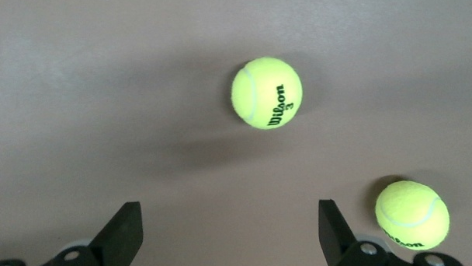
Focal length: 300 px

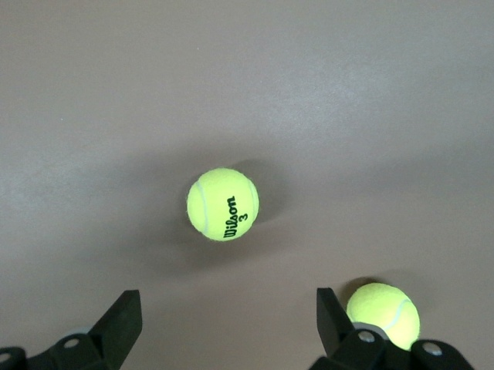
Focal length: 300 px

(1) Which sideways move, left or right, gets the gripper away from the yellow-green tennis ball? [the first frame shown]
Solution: left
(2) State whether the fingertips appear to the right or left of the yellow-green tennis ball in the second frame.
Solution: left
